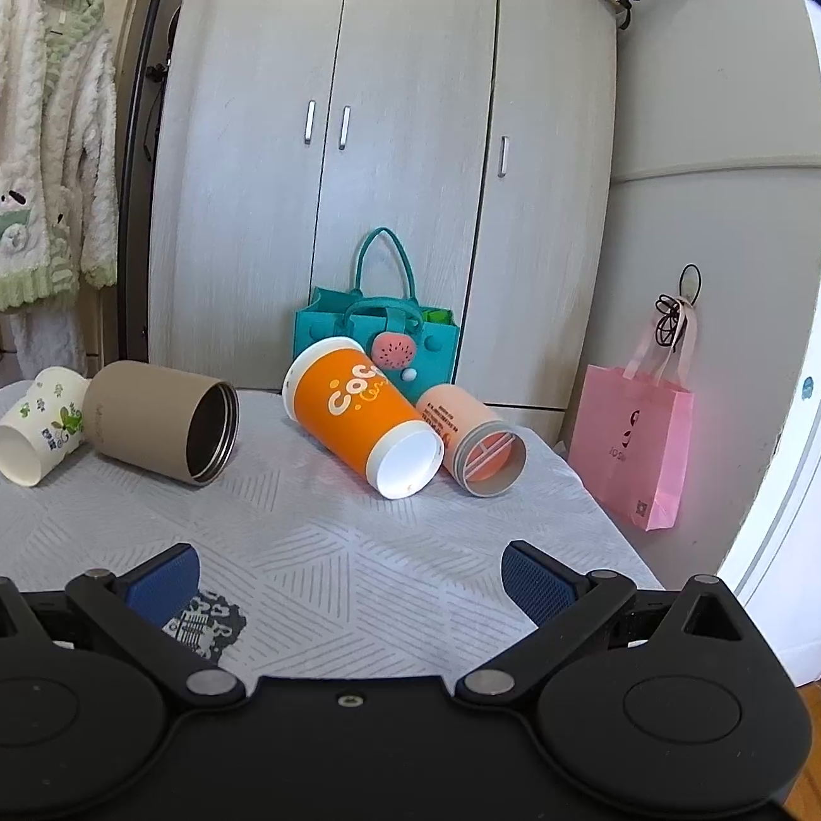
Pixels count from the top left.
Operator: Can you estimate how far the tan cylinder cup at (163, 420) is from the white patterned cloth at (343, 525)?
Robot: 13.3 cm or so.
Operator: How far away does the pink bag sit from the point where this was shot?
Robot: That's 76.3 cm.
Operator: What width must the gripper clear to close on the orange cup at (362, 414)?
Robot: 6.9 cm
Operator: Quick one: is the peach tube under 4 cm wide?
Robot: No
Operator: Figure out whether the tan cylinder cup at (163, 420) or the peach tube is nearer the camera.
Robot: The closer one is the tan cylinder cup.
